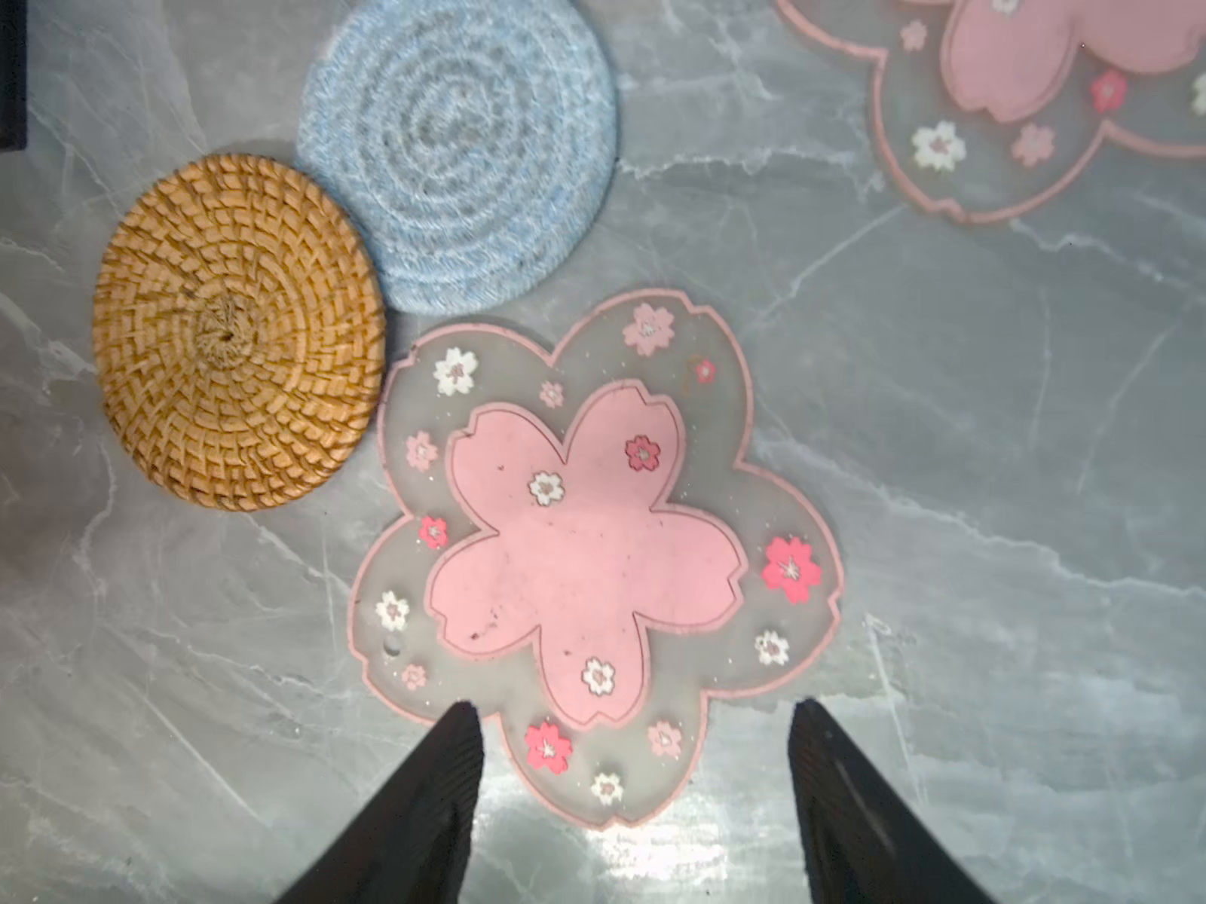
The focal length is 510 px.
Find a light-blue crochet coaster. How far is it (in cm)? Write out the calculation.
Location: (457, 120)
Edges: (298, 157), (614, 157)
Span in the image = 614 - 298 = 316 px
Physical span: about 10.5 cm
Distance from the camera = focal length * physical span / span in the image = 510 * 10.5 / 316 = 16.9 cm
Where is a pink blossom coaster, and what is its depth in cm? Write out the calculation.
Location: (598, 578)
Edges: (402, 712), (747, 371)
Span in the image = sqrt((747 - 402)^2 + (712 - 371)^2) = 485 px
Physical span: about 15.1 cm
Distance from the camera = focal length * physical span / span in the image = 510 * 15.1 / 485 = 15.9 cm
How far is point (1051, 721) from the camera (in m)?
0.145
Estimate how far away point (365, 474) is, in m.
0.167
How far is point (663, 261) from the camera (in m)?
0.159
